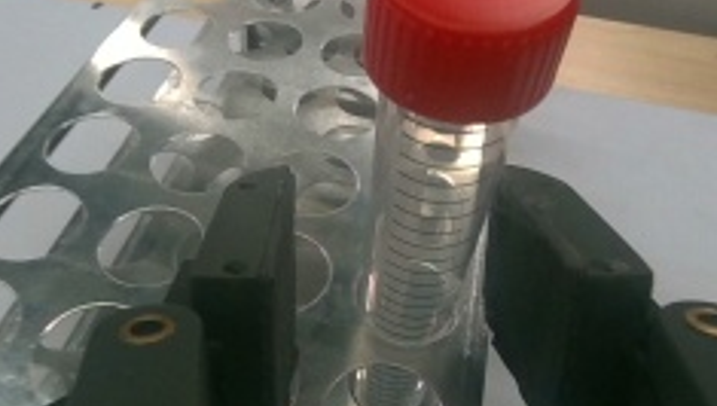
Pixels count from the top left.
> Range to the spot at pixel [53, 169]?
13.4 centimeters
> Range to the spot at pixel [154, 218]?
12.6 centimeters
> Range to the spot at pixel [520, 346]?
9.1 centimeters
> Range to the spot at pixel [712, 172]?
25.8 centimeters
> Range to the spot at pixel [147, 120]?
14.6 centimeters
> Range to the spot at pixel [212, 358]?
7.6 centimeters
